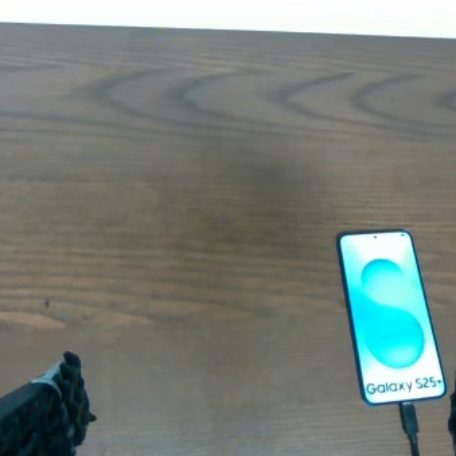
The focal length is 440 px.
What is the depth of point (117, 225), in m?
0.410
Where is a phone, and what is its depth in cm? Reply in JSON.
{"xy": [400, 370], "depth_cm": 37.9}
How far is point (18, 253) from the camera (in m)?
0.388
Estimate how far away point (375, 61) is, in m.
0.530
